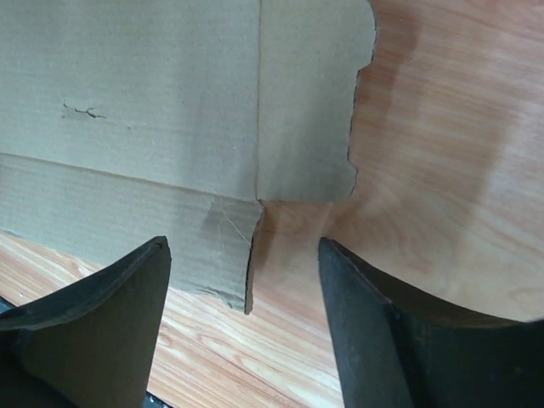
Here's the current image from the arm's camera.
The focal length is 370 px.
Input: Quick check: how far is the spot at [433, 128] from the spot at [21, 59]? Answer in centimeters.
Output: About 18.9 cm.
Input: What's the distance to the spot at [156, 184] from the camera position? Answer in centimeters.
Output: About 17.1 cm.
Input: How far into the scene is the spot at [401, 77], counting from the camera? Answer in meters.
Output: About 0.121 m.
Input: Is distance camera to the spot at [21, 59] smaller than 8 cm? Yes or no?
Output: No.
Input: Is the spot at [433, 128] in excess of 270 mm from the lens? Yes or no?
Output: No.
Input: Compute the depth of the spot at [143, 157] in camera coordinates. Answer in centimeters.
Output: About 16.8 cm.
